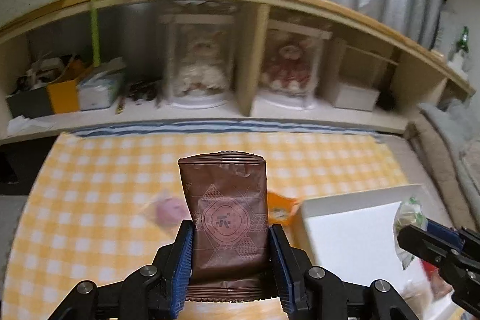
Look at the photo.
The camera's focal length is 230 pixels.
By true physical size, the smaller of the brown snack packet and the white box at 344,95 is the brown snack packet.
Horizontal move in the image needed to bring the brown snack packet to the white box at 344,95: right.
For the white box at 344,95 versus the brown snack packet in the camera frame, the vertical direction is up.
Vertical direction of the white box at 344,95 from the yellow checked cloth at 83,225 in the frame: up
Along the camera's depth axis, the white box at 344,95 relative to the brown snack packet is farther.
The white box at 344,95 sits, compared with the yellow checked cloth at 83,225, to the right in the photo.
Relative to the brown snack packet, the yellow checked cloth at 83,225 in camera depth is farther.
